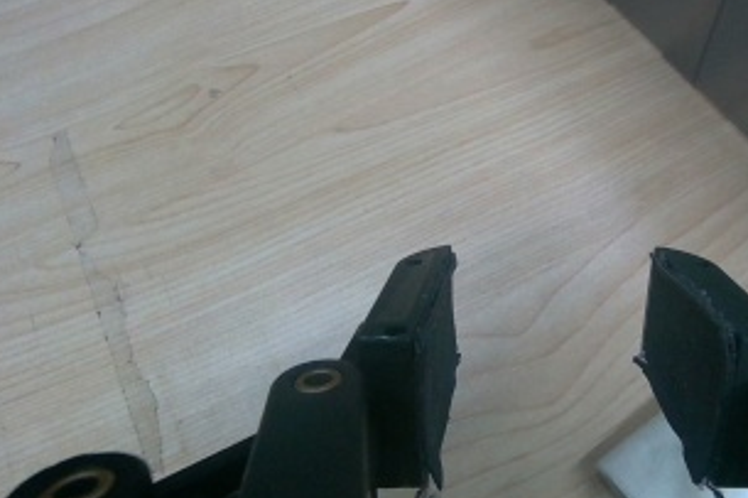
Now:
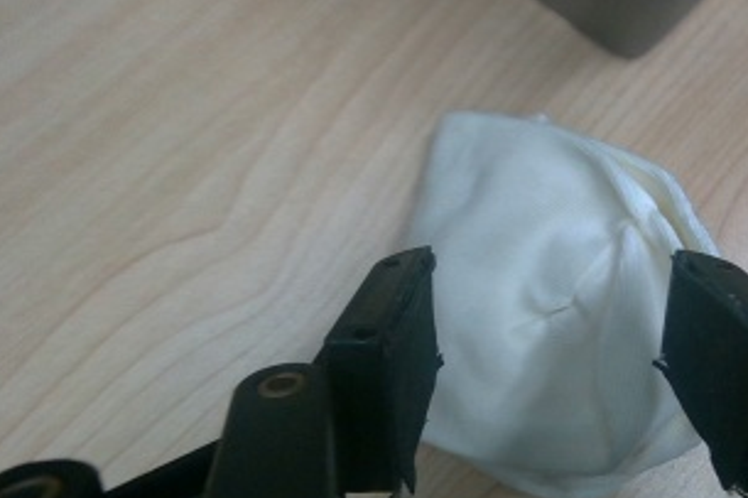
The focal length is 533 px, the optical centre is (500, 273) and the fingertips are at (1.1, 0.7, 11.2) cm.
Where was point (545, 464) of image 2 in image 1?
out of view
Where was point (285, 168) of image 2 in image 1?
[588, 299]
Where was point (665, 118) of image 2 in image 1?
out of view
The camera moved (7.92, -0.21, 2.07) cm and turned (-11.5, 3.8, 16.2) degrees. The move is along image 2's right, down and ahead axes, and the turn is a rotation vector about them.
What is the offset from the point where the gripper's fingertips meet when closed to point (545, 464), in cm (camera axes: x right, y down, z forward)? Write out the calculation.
Match in image 1: out of view, so can't triangulate
Depth ≈ 12.1 cm
Right of the camera = (x − centre x) × depth ÷ focal length = (545 − 500) × 12.1 ÷ 533 = 1.0 cm
Down from the camera = (y − centre y) × depth ÷ focal length = (464 − 273) × 12.1 ÷ 533 = 4.3 cm
Offset = (right, down, depth) − fingertips = (1.0, 4.3, 12.1) − (1.1, 0.7, 11.2) = (-0.1, 3.6, 0.9) cm
Between the fingers? no
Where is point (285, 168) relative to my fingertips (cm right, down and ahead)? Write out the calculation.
Match in image 1: (588, 299)
Lens distortion: small
With the camera's turn undone = (588, 299) rotated by (11.5, -3.8, -16.2) degrees = (542, 172)
Shift in x = 542 − 285 = 257 px
Pixels from centre = 542 − 500 = 42 px
Depth = (focal length × move right − pixels from centre × move ahead) ÷ shift = (533 × 7.92 − 42 × 2.07) ÷ 257 = (4221.36 − 86.94) ÷ 257 = 4134.42 ÷ 257 = 16.1 cm
Right of the camera = (x − centre x) × depth ÷ focal length = (285 − 500) × 16.1 ÷ 533 = -6.5 cm
Down from the camera = (y − centre y) × depth ÷ focal length = (168 − 273) × 16.1 ÷ 533 = -3.2 cm
Offset = (right, down, depth) − fingertips = (-6.5, -3.2, 16.1) − (1.1, 0.7, 11.2) = (-7.6, -3.9, 4.9) cm
Between the fingers? no
